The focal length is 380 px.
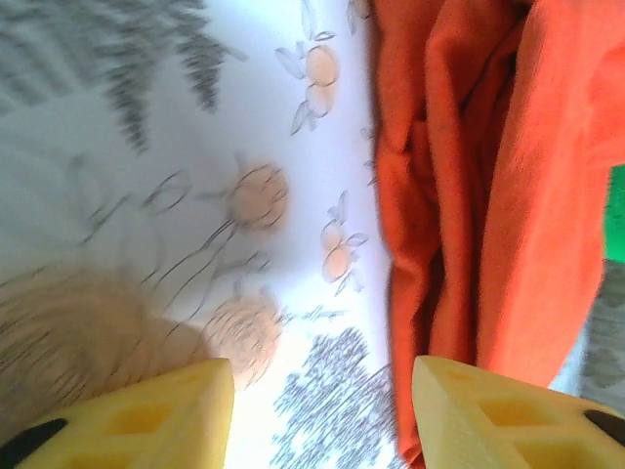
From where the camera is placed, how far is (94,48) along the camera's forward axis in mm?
69

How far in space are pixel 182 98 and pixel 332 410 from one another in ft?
0.366

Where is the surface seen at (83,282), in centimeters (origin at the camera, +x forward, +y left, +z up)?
(7.2, 4.4, -0.9)

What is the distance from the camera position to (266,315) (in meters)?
0.107

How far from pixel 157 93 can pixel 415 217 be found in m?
0.097

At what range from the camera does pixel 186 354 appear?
0.090 meters

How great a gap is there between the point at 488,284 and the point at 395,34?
0.269ft

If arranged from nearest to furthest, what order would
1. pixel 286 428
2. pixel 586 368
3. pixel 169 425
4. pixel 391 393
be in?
pixel 169 425, pixel 286 428, pixel 391 393, pixel 586 368

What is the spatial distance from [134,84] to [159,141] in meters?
0.012

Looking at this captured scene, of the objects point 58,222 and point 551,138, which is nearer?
point 58,222

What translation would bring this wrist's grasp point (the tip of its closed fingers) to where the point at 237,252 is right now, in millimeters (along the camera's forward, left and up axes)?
(4, 22, 30)

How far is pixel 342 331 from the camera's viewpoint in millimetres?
134

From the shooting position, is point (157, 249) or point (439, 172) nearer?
point (157, 249)

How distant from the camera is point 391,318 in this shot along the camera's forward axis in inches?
6.05

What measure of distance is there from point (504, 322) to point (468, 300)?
0.017m

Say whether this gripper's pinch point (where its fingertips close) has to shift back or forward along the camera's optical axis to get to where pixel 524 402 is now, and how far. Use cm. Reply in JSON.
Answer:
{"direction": "back", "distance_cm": 2.4}

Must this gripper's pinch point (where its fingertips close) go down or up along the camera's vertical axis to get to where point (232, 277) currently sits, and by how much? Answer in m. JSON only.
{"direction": "up", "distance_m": 0.023}

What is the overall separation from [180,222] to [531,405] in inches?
3.12

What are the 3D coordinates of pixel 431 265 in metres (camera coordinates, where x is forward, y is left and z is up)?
(0.146, -0.044, -0.012)

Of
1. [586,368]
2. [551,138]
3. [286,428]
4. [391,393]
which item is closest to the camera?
[551,138]

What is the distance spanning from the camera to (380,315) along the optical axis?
0.150 m

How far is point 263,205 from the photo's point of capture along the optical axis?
0.334 ft

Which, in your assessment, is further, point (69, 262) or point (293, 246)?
point (293, 246)

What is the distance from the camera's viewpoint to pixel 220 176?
0.091 m

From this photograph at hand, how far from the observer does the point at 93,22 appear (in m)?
0.068

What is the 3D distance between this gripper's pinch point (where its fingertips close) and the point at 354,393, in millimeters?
58

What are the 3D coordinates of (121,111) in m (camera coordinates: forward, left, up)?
(0.074, 0.038, 0.024)
